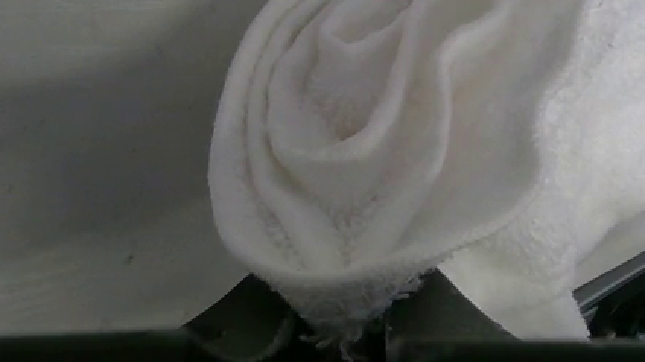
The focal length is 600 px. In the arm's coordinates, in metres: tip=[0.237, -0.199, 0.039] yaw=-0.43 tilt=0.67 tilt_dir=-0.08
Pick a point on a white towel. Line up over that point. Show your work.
White towel: at (543, 35)
Spot straight below the gripper: (299, 140)
Gap right in the image ≈ 0.042 m
Gap up in the image ≈ 0.040 m
Image right, in the arm's axes = (cos(yaw), sin(yaw)) = (cos(-0.43), sin(-0.43)) = (0.909, -0.417)
Image up, in the arm's axes = (-sin(yaw), cos(yaw)) = (0.417, 0.909)
Move = gap right × image right + gap up × image up = 0.042 × (0.909, -0.417) + 0.040 × (0.417, 0.909) = (0.055, 0.019) m
Target = tip + move = (0.237, -0.199) + (0.055, 0.019) = (0.292, -0.180) m
Length of the move = √(0.055² + 0.019²) = 0.058 m
Lined up before moving (within 0.02 m)? 0.058 ≥ 0.02, so no
